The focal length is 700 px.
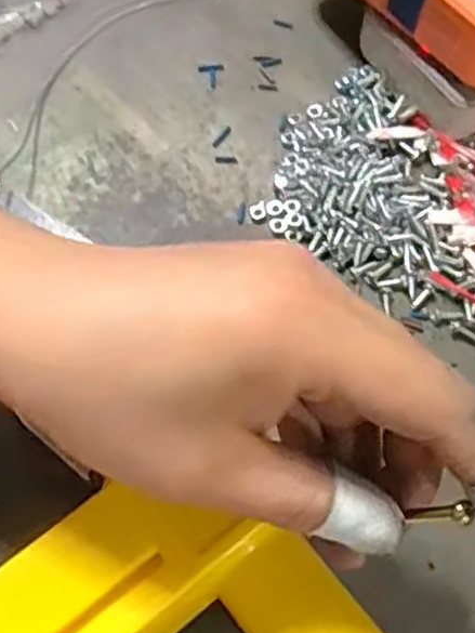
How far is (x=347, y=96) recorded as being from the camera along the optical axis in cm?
33.4

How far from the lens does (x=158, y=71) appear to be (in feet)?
1.131

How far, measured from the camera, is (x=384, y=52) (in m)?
0.328

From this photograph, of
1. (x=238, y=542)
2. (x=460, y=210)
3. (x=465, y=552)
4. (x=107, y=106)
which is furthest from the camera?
(x=107, y=106)

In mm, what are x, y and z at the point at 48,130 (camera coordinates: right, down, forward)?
(-86, -85, 330)

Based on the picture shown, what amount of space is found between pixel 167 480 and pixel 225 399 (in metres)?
0.025

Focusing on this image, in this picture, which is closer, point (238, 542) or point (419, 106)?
point (238, 542)

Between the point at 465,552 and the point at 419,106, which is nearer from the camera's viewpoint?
the point at 465,552

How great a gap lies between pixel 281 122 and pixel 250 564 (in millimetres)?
205

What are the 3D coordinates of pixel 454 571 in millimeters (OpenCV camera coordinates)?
(80, 94, 251)

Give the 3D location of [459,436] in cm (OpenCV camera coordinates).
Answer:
(4.9, 2.6, 15.1)

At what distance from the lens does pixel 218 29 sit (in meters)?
0.355

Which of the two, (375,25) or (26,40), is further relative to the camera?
(26,40)

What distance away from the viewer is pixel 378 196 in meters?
0.311

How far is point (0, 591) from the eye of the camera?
211mm

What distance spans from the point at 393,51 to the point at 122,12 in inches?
5.47

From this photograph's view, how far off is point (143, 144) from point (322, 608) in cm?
22.0

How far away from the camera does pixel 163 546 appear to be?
210 millimetres

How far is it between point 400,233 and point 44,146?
0.164m

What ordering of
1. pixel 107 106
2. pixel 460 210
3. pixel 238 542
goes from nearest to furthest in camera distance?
pixel 238 542 → pixel 460 210 → pixel 107 106

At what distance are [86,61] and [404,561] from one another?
0.273 metres

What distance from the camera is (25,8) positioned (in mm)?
358

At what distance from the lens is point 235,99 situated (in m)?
0.339
